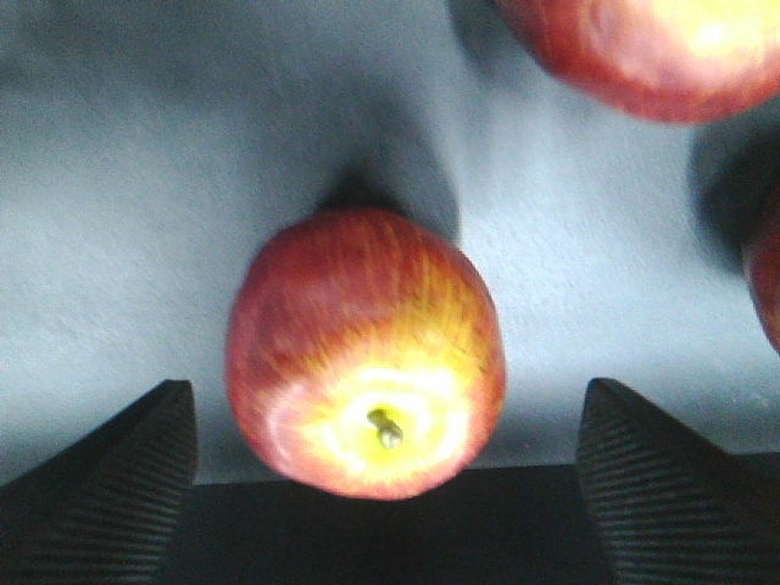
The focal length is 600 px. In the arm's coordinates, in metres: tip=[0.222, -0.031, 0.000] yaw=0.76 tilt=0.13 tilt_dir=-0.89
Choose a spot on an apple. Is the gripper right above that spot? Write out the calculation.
Apple: at (354, 340)
Spot straight below the gripper: (388, 371)
Gap right in the image ≈ -0.007 m
Gap up in the image ≈ 0.005 m
Image right, in the arm's axes = (cos(yaw), sin(yaw)) = (cos(0.76), sin(0.76)) = (0.725, 0.689)
Image up, in the arm's axes = (-sin(yaw), cos(yaw)) = (-0.689, 0.725)
Move = gap right · image right + gap up · image up = -0.007 · (0.725, 0.689) + 0.005 · (-0.689, 0.725) = (-0.009, -0.001) m
New position = tip + move = (0.222, -0.031) + (-0.009, -0.001) = (0.213, -0.032) m
Distance to move = √((-0.009)² + (-0.001)²) = 0.009 m
Lined up (within 0.02 m)? 0.009 < 0.02, so yes
